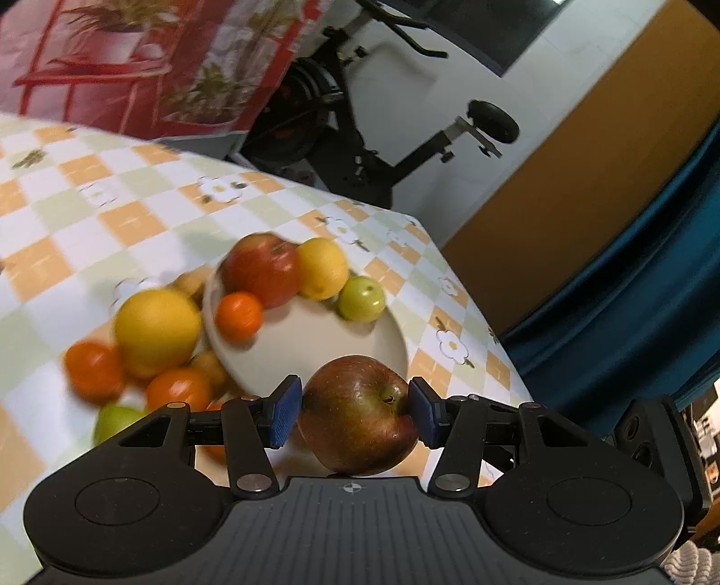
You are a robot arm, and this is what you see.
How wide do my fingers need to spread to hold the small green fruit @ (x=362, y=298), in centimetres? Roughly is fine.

roughly 5 centimetres

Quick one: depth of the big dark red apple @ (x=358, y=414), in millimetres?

I'd estimate 134 millimetres.

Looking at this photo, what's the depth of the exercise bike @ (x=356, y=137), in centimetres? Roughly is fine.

The camera is 101 centimetres from the exercise bike @ (x=356, y=137).

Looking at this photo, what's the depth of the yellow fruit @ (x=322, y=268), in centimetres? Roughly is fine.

Looks like 30 centimetres.

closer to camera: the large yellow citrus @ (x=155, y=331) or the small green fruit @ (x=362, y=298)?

It looks like the large yellow citrus is nearer.

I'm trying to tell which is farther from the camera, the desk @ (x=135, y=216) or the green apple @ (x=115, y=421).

It's the desk.

